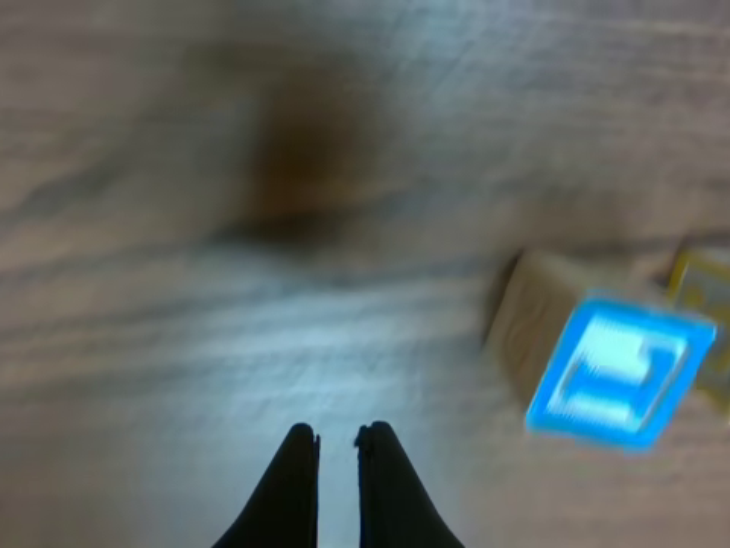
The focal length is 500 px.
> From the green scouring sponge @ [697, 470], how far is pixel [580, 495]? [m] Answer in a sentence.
I can't tell, because I don't see any green scouring sponge.
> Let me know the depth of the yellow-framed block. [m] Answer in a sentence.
The range from the camera to the yellow-framed block is 0.109m.
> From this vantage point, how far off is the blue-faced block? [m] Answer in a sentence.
The range from the camera to the blue-faced block is 0.102m.
